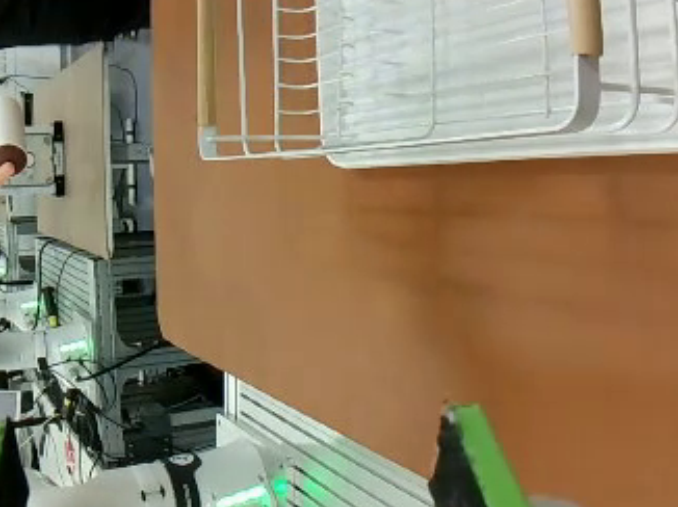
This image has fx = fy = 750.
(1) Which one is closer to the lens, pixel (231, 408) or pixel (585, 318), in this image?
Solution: pixel (585, 318)
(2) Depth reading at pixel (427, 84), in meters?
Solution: 0.599 m
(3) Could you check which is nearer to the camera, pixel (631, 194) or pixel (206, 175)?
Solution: pixel (631, 194)
